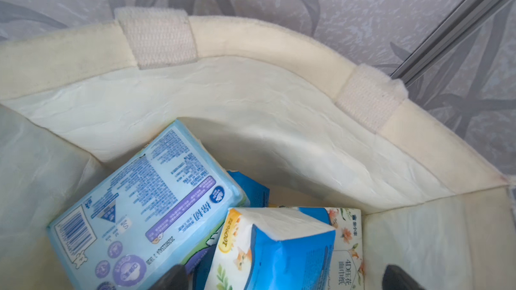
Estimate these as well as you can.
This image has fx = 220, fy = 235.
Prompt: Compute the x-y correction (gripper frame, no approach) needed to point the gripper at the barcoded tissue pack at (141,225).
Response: left 11.4 centimeters, down 3.8 centimeters

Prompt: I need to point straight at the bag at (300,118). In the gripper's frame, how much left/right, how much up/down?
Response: right 1.4 centimeters, up 2.1 centimeters

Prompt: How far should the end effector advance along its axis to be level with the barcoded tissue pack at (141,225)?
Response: 6.6 centimeters

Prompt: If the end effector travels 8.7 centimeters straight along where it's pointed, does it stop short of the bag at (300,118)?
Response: yes

